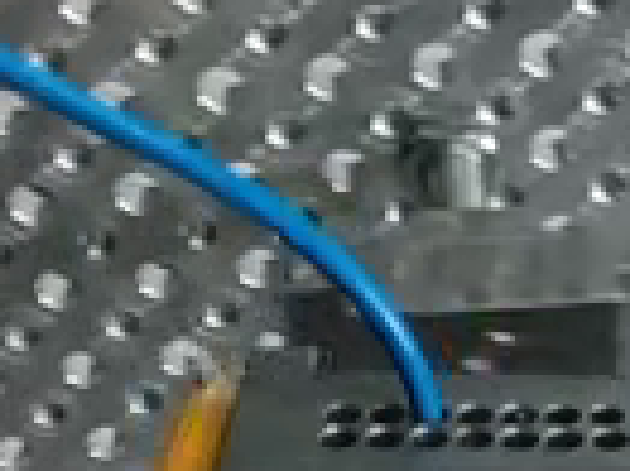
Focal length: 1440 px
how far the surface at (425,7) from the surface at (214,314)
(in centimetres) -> 8.0 cm
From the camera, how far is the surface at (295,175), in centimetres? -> 27.8 cm
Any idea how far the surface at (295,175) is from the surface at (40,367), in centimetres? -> 7.0 cm
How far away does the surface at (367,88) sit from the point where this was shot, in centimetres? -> 26.7 cm
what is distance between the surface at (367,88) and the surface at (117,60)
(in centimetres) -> 4.5 cm
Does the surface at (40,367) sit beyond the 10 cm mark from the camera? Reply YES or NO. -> YES
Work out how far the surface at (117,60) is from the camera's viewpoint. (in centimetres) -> 26.5 cm
